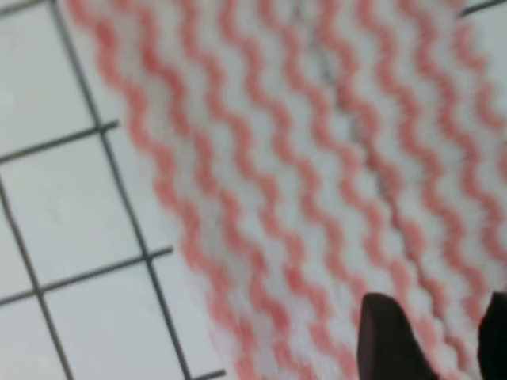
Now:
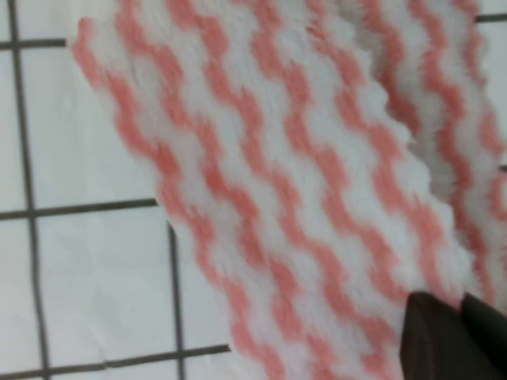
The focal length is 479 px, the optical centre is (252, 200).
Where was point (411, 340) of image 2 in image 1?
on the gripper
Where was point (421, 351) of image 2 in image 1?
on the gripper
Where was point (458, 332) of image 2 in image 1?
on the gripper
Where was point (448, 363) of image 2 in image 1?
on the gripper
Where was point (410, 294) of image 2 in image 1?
on the gripper
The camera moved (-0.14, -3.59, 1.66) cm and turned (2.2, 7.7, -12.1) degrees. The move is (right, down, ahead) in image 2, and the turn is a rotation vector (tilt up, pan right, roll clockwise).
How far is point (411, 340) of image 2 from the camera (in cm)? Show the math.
Same point in image 1: it moves with the camera, so can't triangulate
Depth by eye ~ 11.1 cm
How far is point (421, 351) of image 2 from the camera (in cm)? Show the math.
Same point in image 1: it moves with the camera, so can't triangulate
Depth by eye ~ 10.2 cm
